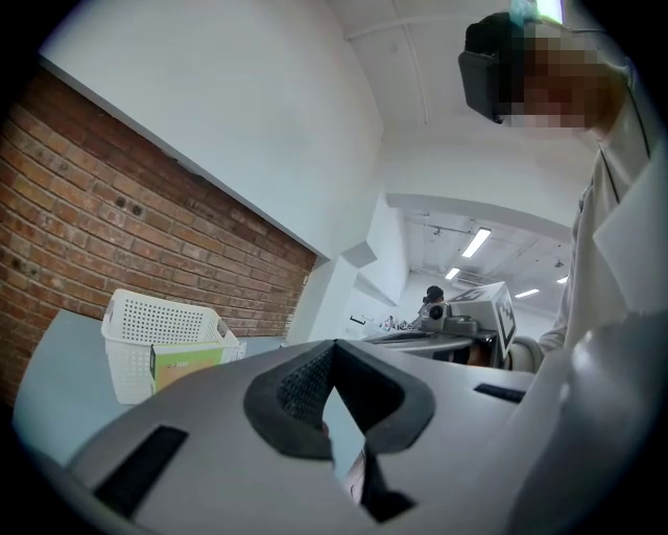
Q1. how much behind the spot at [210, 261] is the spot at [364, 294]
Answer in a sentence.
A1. Depth-wise, the spot at [364, 294] exceeds the spot at [210, 261] by 180.1 centimeters.

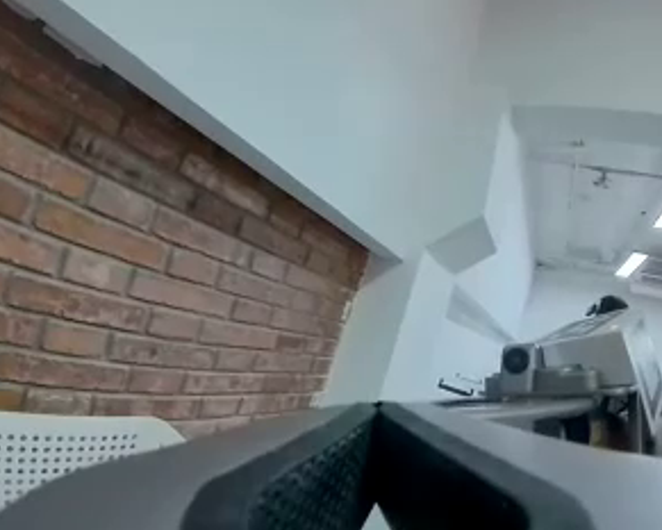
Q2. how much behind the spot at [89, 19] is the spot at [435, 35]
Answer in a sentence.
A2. Depth-wise, the spot at [435, 35] exceeds the spot at [89, 19] by 65.2 centimeters.

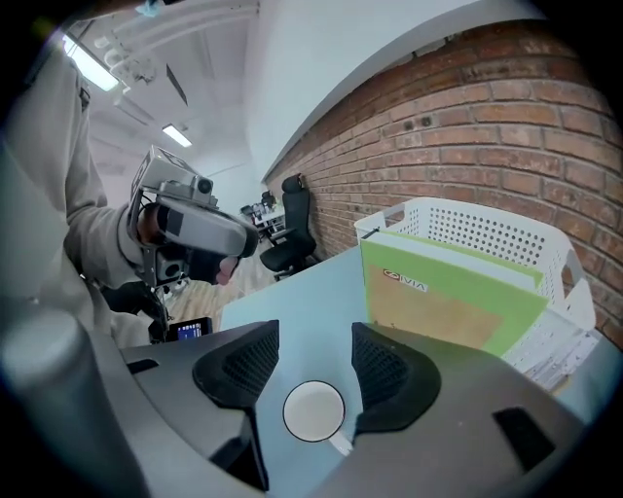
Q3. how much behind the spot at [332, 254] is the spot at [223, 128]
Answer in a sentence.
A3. Depth-wise, the spot at [223, 128] exceeds the spot at [332, 254] by 113.6 centimeters.

